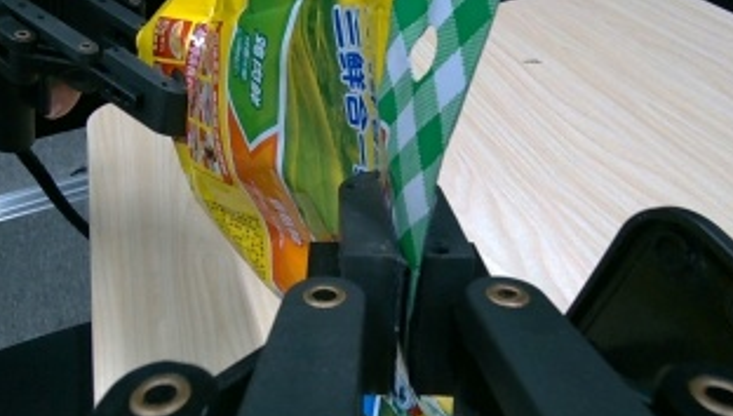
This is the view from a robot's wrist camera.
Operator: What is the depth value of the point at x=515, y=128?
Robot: Maybe 0.391 m.
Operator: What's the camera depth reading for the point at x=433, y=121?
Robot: Depth: 0.076 m.
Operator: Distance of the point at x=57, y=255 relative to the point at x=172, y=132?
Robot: About 1.089 m, straight-line.
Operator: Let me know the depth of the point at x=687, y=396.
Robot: Maybe 0.057 m.
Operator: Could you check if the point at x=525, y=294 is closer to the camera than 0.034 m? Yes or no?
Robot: No
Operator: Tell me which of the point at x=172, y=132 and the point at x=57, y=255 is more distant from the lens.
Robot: the point at x=57, y=255
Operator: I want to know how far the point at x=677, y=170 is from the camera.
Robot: It's 0.355 m away.
